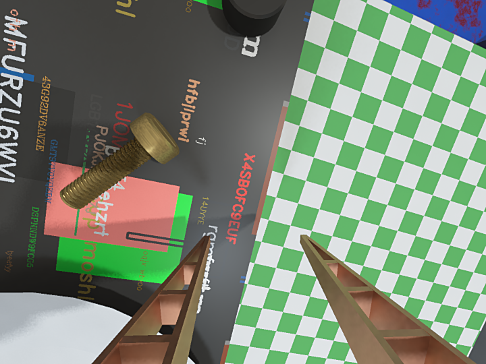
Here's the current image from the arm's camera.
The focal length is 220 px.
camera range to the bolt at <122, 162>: 0.129 meters
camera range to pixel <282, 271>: 0.179 meters
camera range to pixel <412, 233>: 0.189 meters
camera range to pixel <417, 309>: 0.203 meters
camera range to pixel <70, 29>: 0.134 meters
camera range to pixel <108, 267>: 0.161 meters
